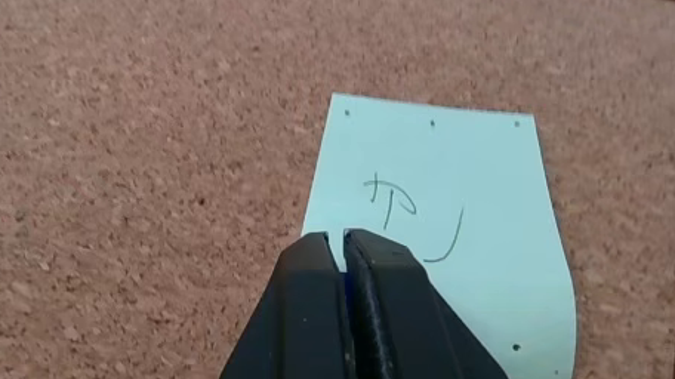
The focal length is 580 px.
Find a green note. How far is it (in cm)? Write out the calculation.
Pixel: (447, 233)
Endpoints: (303, 226), (566, 256)
Size in pixels = sqrt((566 - 303)^2 + (256 - 226)^2) = 265 px
True size ≈ 5.5 cm
Distance from the camera = focal length * true size / size in pixels = 580 * 5.5 / 265 = 12.0 cm
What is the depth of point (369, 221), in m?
0.125
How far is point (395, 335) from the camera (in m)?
0.070
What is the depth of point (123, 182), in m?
0.129
